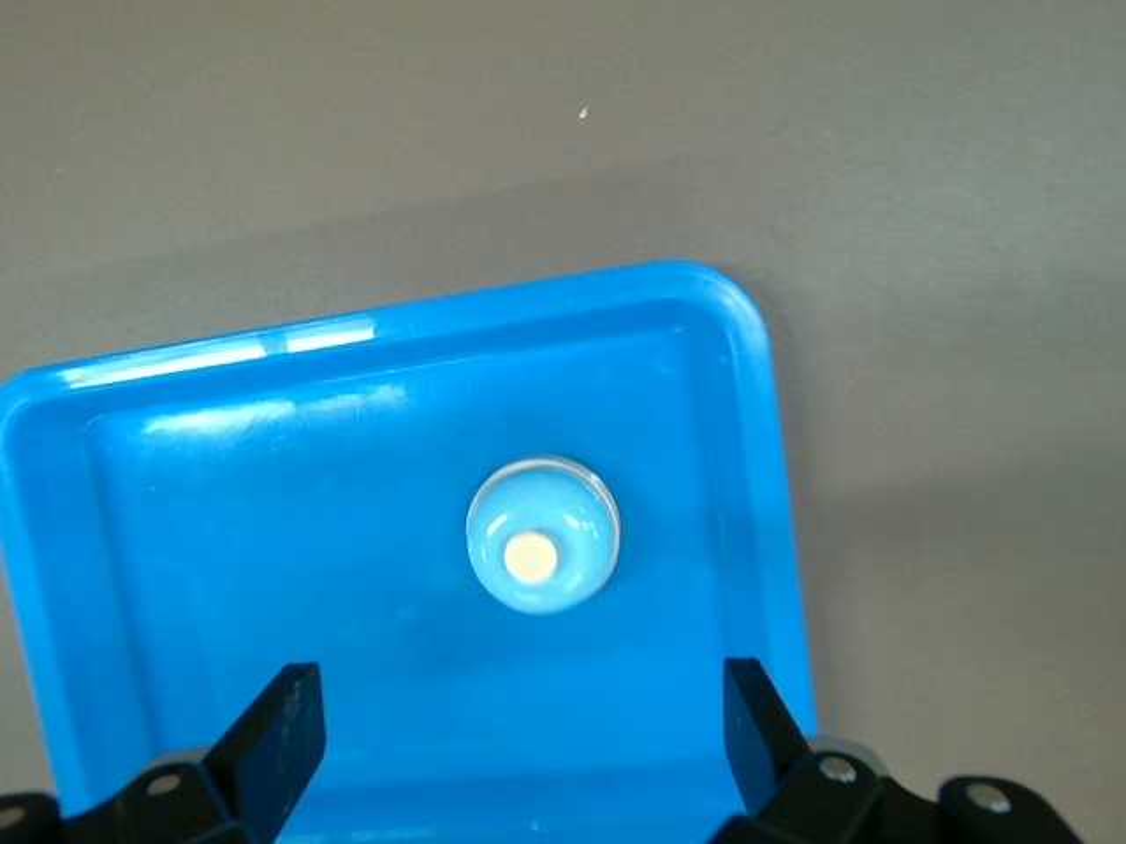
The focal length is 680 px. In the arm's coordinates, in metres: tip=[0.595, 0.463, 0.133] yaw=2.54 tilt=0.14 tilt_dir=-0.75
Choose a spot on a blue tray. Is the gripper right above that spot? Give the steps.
Blue tray: at (229, 509)
Spot straight below the gripper: (571, 556)
Gap right in the picture ≈ -0.162 m
Gap up in the picture ≈ 0.009 m
Picture right, in the arm's axes = (cos(yaw), sin(yaw)) = (cos(2.54), sin(2.54)) = (-0.824, 0.566)
Picture up, in the arm's axes = (-sin(yaw), cos(yaw)) = (-0.566, -0.824)
Move = gap right × picture right + gap up × picture up = -0.162 × (-0.824, 0.566) + 0.009 × (-0.566, -0.824) = (0.128, -0.099) m
New position = tip + move = (0.595, 0.463) + (0.128, -0.099) = (0.723, 0.364) m
Length of the move = √(0.128² + (-0.099)²) = 0.162 m
Lined up (within 0.02 m)? 0.162 ≥ 0.02, so no
